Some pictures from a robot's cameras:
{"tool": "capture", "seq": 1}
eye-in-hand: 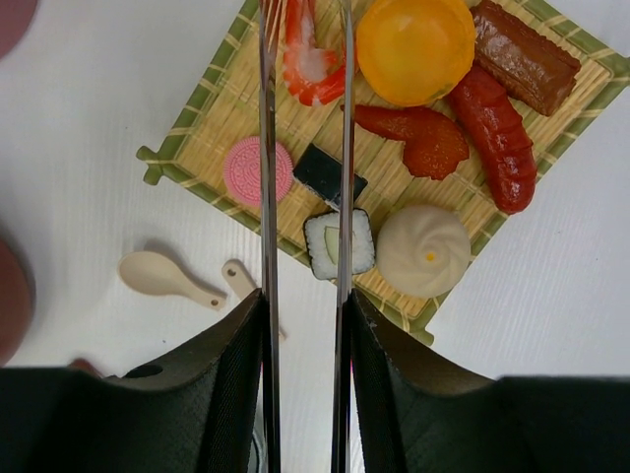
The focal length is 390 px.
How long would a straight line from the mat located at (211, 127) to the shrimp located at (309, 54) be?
About 2.9 inches.

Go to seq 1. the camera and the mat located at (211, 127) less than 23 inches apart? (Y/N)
Y.

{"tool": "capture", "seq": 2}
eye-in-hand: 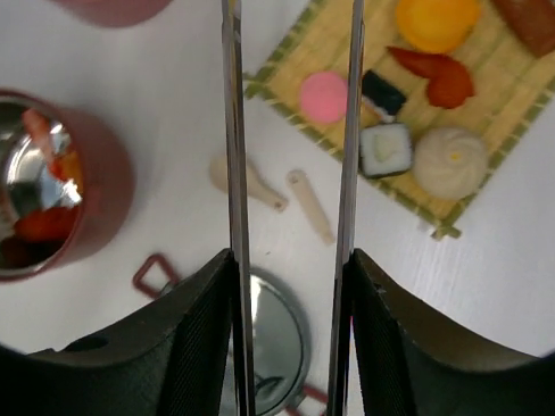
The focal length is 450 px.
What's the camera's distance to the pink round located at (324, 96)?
About 14.7 inches.

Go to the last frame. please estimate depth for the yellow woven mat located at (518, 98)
About 14.1 inches.

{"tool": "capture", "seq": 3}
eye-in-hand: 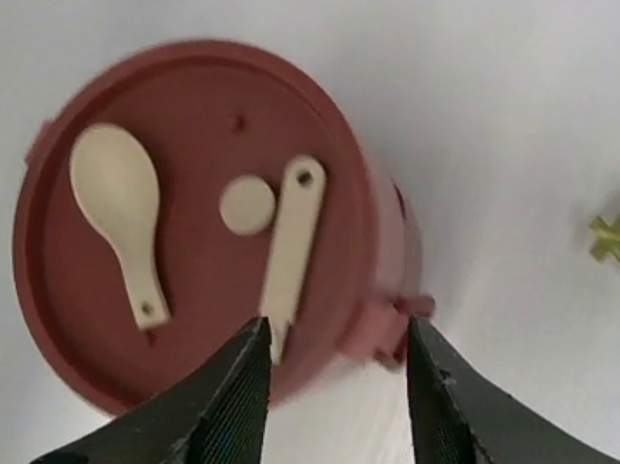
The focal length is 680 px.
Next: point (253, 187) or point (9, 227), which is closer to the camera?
Point (253, 187).

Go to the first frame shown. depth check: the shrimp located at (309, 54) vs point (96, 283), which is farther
Point (96, 283).

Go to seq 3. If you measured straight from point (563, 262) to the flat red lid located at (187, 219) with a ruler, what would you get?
About 8.5 inches.

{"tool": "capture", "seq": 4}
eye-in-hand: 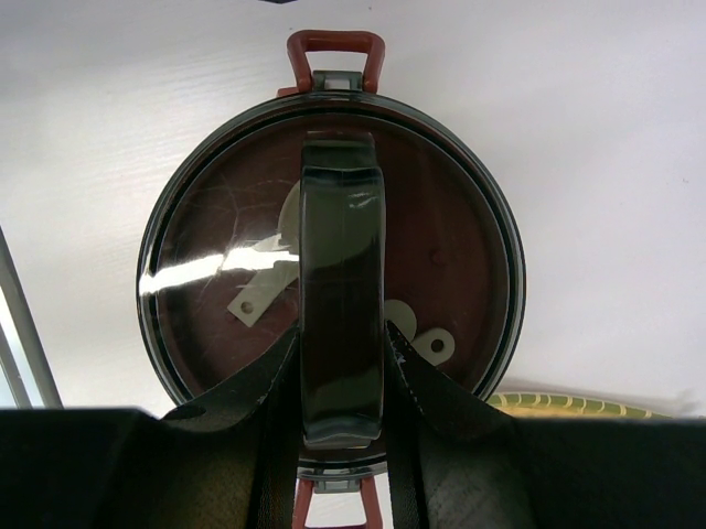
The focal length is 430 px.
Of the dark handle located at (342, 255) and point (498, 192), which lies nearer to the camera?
The dark handle located at (342, 255).

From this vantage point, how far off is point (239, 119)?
About 6.0 inches.

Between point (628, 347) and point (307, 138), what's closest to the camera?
Point (307, 138).

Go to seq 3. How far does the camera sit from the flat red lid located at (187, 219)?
About 10.2 inches.

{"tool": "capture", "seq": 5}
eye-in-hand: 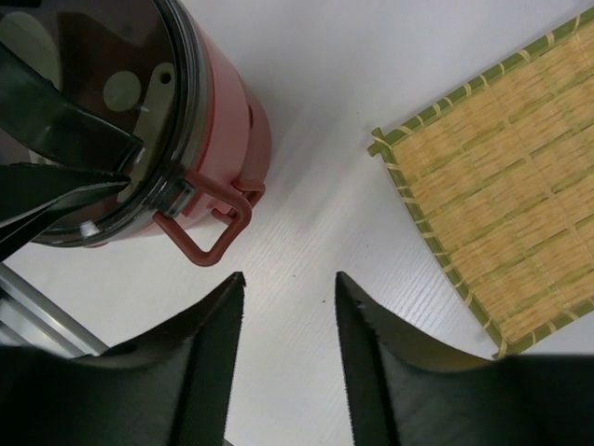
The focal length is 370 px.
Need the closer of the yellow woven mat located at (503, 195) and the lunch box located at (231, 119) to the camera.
The lunch box.

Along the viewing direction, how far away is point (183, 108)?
About 6.2 inches.

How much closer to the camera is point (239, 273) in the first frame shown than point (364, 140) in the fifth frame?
1.9 inches.

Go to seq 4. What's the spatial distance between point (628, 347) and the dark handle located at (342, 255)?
About 14.1 inches.

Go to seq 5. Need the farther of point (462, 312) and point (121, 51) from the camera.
Point (462, 312).

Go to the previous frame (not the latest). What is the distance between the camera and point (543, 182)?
About 13.6 inches.

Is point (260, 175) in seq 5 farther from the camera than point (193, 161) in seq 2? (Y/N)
N.

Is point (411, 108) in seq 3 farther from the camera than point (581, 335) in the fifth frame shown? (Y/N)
Y.

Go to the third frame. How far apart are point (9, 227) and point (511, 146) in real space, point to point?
About 13.2 inches.

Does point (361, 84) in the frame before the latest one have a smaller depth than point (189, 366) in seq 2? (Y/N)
N.

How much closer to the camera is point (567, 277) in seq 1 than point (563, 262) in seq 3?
3.6 inches.

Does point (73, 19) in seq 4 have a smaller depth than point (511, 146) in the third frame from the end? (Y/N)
Y.

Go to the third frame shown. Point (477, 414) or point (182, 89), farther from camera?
Point (182, 89).

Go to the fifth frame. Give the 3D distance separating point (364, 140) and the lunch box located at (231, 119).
About 6.2 inches.

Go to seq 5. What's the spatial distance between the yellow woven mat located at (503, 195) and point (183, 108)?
About 10.6 inches.

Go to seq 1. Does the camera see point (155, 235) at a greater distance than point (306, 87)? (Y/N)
Y.

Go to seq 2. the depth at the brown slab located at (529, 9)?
About 13.2 inches.

